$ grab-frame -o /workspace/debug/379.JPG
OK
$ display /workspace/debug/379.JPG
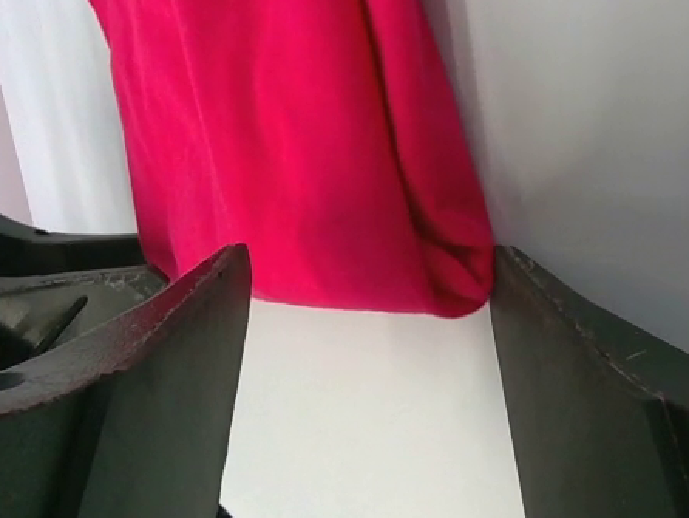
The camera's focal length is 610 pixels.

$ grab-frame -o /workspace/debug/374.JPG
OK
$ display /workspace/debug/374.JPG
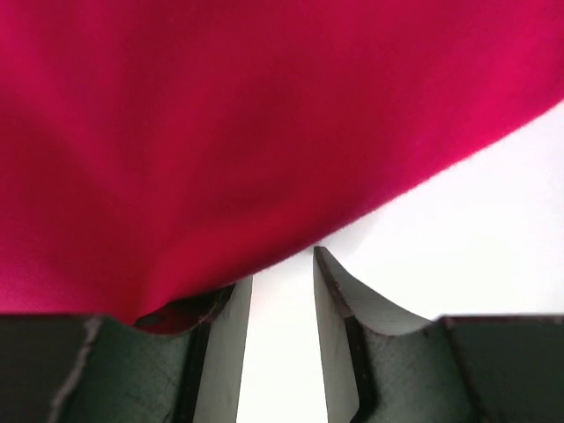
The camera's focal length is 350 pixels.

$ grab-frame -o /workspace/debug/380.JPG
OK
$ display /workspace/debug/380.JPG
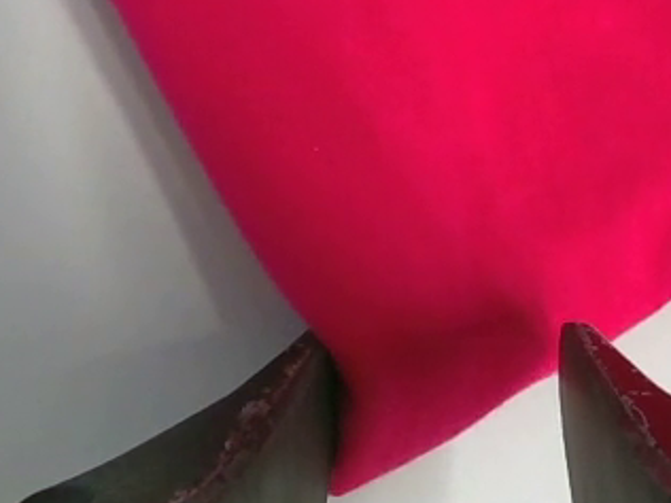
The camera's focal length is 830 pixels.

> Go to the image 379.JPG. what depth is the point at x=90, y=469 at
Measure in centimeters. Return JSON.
{"value_cm": 7.0}
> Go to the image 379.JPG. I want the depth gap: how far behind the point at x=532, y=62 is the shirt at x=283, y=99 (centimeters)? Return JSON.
{"value_cm": 3.8}
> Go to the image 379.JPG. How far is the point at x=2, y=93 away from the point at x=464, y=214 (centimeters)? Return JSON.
{"value_cm": 69.1}
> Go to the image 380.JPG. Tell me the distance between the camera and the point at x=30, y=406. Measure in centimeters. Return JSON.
{"value_cm": 13.2}
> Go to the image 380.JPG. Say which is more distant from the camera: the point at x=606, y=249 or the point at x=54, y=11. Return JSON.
{"value": "point at x=606, y=249"}
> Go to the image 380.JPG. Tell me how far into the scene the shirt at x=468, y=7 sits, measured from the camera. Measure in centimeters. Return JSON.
{"value_cm": 14.9}
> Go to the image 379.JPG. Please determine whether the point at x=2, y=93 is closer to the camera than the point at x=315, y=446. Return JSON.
{"value": false}
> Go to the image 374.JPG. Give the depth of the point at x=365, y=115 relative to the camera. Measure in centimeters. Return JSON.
{"value_cm": 10.6}
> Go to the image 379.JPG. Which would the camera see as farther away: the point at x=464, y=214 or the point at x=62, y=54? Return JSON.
{"value": "point at x=62, y=54"}
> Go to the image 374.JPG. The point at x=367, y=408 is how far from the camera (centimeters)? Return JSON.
{"value_cm": 6.2}
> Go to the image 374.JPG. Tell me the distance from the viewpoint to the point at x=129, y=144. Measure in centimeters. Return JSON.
{"value_cm": 11.3}
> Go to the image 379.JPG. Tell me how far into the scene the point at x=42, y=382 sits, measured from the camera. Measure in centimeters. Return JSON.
{"value_cm": 7.1}
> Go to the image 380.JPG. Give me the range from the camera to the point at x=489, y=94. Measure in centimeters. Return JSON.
{"value_cm": 15.2}
